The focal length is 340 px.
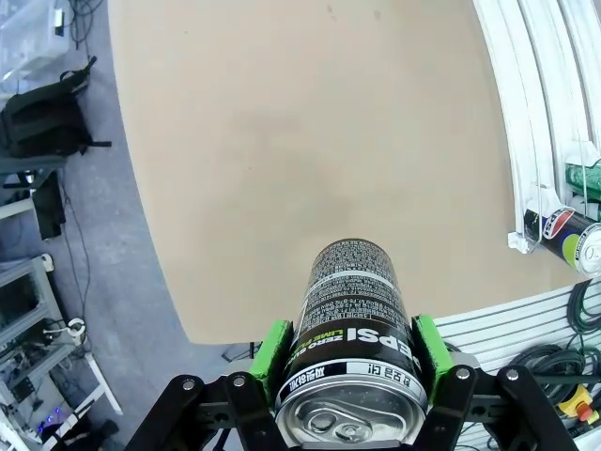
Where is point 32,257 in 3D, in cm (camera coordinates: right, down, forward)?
(-167.0, 17.3, 165.8)

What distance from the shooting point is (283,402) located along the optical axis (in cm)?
9.7

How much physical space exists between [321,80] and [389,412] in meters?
0.371

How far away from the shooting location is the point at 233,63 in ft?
1.268

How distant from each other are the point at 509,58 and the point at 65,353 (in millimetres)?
2369

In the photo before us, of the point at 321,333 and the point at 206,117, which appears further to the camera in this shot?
the point at 206,117

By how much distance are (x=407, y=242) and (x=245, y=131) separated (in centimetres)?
24.7

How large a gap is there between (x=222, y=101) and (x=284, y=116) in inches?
3.26

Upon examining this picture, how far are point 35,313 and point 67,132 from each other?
105.8 centimetres

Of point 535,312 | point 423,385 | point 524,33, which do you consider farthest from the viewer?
point 535,312

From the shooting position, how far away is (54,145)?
1.228m

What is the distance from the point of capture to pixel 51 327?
1.594 m

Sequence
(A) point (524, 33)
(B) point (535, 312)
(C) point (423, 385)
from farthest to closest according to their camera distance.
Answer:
(B) point (535, 312), (A) point (524, 33), (C) point (423, 385)

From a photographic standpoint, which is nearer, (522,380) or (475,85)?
(522,380)

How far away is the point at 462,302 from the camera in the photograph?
1.414ft

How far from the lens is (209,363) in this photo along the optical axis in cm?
163.9

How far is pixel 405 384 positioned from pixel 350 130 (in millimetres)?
342

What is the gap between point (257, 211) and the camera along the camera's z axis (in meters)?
0.437

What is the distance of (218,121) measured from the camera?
0.411 meters

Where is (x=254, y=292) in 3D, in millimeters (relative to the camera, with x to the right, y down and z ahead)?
(-65, 88, 472)

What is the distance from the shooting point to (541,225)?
31.8 centimetres

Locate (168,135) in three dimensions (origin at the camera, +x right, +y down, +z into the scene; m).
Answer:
(-0.177, -0.127, 0.424)
